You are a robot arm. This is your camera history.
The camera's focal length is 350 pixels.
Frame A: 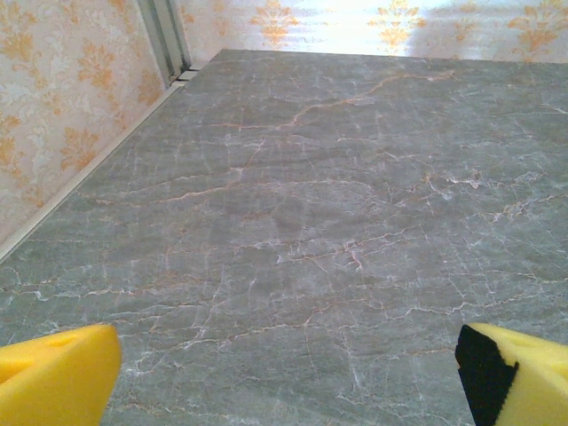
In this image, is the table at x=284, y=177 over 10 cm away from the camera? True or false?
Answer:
true
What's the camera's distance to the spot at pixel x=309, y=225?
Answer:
around 23.3 cm
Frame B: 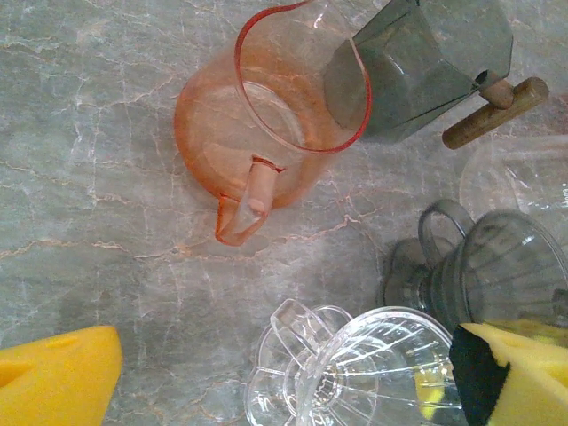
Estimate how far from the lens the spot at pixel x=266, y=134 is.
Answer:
around 15.5 cm
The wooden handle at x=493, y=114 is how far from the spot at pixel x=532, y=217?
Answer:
around 17.0 cm
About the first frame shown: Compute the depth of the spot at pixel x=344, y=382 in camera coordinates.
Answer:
around 16.2 cm
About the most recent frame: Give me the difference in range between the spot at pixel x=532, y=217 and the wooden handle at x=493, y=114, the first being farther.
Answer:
around 10.6 cm
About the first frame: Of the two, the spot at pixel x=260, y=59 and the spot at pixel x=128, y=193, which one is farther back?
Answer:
the spot at pixel x=260, y=59
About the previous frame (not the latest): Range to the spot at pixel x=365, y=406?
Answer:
around 15.5 cm
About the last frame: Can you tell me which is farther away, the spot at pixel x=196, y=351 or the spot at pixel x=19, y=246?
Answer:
the spot at pixel x=196, y=351
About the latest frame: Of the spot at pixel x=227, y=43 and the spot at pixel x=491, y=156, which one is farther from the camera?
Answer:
the spot at pixel x=491, y=156
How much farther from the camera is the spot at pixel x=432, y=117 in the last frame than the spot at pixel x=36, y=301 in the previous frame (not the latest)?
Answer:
5.0 cm
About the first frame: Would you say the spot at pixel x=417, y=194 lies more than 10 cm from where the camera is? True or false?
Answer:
true
